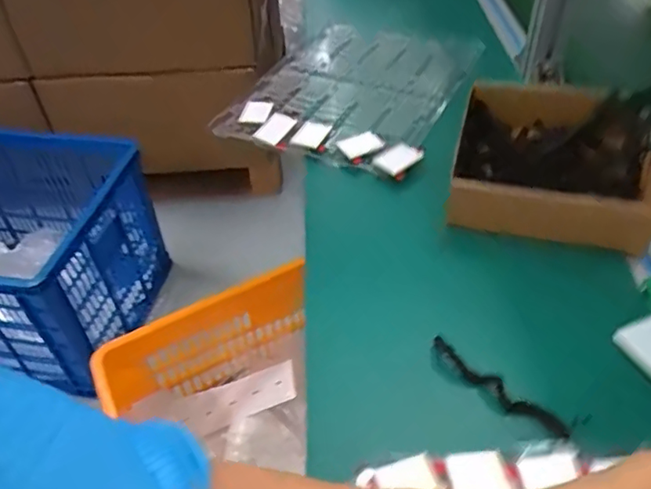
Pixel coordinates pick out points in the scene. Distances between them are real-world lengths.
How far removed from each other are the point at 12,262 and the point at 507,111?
1.130 meters

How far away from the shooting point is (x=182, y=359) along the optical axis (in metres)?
0.981

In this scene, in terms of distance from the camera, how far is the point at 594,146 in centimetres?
59.1

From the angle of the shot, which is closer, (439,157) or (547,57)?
(439,157)

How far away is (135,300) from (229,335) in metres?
0.433

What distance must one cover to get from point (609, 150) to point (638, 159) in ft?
0.092

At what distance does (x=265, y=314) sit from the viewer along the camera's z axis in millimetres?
1012

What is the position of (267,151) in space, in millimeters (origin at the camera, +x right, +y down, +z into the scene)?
(-159, -254, 1593)

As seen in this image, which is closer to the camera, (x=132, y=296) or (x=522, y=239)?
(x=522, y=239)

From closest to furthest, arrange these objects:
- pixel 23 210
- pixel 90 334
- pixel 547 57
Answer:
pixel 547 57
pixel 90 334
pixel 23 210

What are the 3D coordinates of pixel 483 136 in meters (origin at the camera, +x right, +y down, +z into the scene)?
(0.178, -0.121, 0.657)

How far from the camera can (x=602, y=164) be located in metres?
0.585

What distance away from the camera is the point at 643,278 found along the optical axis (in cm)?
50.9

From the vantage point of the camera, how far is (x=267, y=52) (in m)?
1.506

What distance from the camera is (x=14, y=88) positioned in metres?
1.127

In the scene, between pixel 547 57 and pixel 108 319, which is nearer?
pixel 547 57

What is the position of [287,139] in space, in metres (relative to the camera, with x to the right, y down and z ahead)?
(-0.043, -0.119, 0.658)

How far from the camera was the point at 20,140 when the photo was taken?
1071 millimetres

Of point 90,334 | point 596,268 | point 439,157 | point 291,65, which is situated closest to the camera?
point 596,268

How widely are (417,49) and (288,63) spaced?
17.9 centimetres

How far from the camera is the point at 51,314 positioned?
3.437ft

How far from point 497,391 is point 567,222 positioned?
0.186 meters
